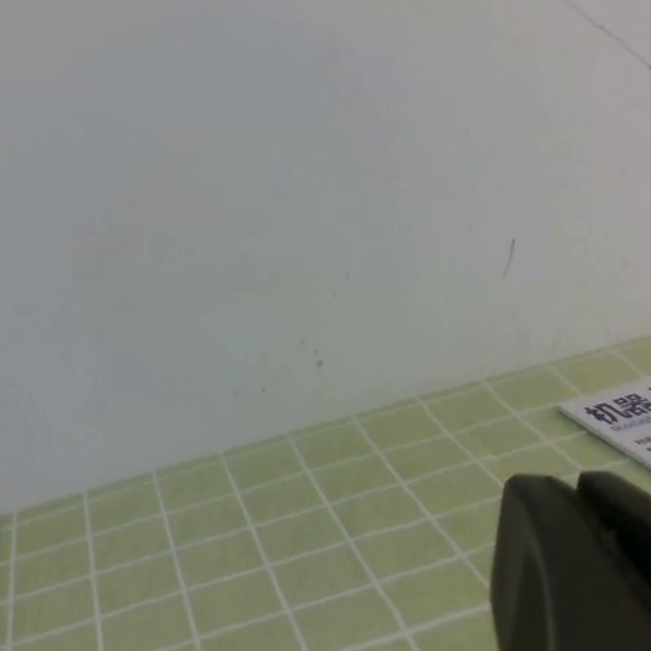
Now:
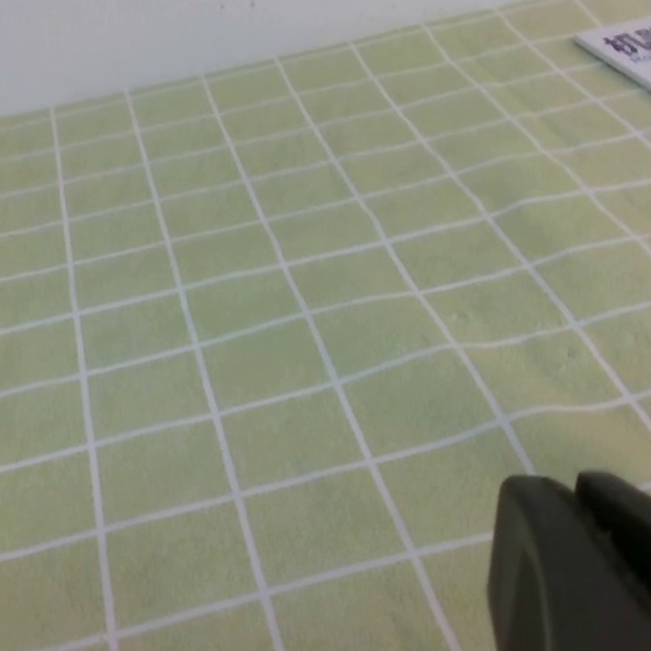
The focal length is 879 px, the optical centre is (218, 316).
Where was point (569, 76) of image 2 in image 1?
[558, 447]
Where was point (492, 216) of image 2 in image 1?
hidden
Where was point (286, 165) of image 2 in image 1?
[305, 546]
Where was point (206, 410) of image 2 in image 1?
out of view
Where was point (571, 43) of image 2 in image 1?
[555, 412]
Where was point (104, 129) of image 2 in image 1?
[133, 513]
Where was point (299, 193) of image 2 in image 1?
[320, 577]
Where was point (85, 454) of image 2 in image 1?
out of view
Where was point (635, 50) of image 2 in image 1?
[615, 419]
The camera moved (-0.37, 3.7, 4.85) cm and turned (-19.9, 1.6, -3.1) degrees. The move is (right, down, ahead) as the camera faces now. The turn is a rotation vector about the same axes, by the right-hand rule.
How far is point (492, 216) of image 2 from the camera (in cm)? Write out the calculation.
Match in image 1: hidden, so can't triangulate
Depth ≈ 43.2 cm
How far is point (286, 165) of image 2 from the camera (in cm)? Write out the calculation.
Match in image 1: (305, 546)
Lens distortion: small
With the camera's turn undone = (305, 546) rotated by (19.9, -1.6, 3.1) degrees = (274, 239)
Disparity in y = 239 − 165 = 74 px
Pixels from centre = 239 − 316 = -77 px
Depth = (focal length × move down − pixels from centre × move ahead) / disparity = (879 × 3.7 − (-77) × 4.85) / 74 = (3252.3 − (-373.45)) / 74 = 3625.75 / 74 = 49.0 cm
